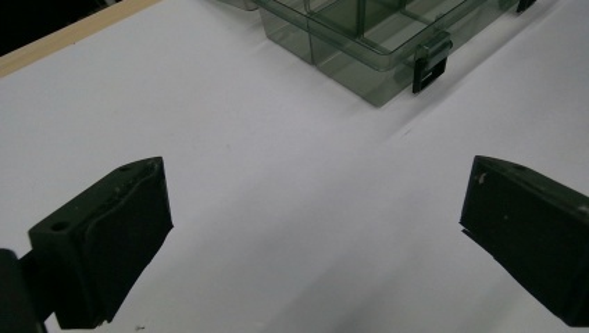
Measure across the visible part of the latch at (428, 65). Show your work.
Actual span ≈ 3.5 cm
Opposite edges: (421, 89), (439, 32)
Span in the image = √((439 − 421)² + (89 − 32)²) = 60 px
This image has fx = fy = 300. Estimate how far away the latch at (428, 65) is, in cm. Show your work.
Distance = focal length × actual span / span in the image = 300 × 3.5 / 60 = 17.5 cm
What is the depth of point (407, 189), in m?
0.161
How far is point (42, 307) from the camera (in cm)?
5.5
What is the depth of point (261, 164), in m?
0.184
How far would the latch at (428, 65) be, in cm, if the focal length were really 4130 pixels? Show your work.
Distance = focal length × actual span / span in the image = 4130 × 3.5 / 60 = 240.9 cm
